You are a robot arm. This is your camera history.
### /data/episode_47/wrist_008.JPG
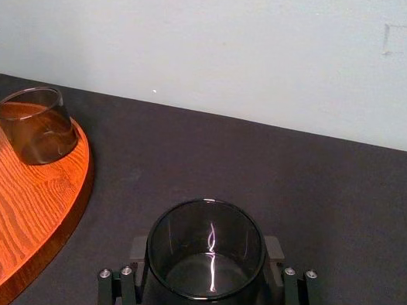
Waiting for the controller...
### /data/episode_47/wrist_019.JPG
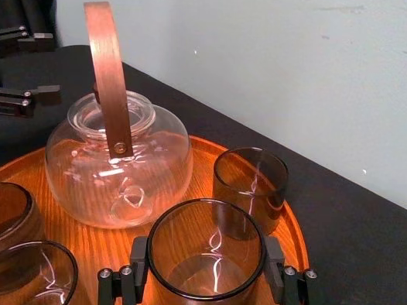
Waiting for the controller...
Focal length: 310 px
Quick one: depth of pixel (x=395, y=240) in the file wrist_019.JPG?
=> The camera is 28.6 cm from pixel (x=395, y=240) in the file wrist_019.JPG.
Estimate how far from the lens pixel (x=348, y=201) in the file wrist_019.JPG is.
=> Depth: 32.9 cm.
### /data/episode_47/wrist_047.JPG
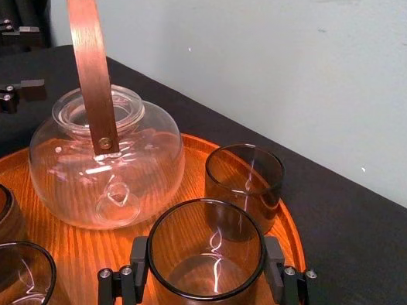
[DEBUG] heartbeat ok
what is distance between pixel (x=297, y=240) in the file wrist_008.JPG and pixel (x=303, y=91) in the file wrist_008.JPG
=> approx 17.1 cm
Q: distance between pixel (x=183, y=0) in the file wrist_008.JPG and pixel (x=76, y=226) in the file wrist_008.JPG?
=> It comes to 25.6 cm.
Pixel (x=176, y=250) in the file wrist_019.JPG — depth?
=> That's 19.4 cm.
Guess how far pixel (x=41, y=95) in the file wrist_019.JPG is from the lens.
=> That's 27.3 cm.
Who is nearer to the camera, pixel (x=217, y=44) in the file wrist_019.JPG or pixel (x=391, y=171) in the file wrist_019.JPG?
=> Pixel (x=391, y=171) in the file wrist_019.JPG is closer to the camera.
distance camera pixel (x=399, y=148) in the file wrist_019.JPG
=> About 31.5 cm.
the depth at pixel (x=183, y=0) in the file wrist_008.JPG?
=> Around 33.2 cm.
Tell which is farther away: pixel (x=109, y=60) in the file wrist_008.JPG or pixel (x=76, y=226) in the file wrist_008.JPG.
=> The more distant is pixel (x=109, y=60) in the file wrist_008.JPG.
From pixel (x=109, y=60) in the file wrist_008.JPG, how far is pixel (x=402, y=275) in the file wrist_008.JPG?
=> Estimated: 40.5 cm.
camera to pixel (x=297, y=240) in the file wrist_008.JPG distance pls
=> Somewhere near 23.3 cm.
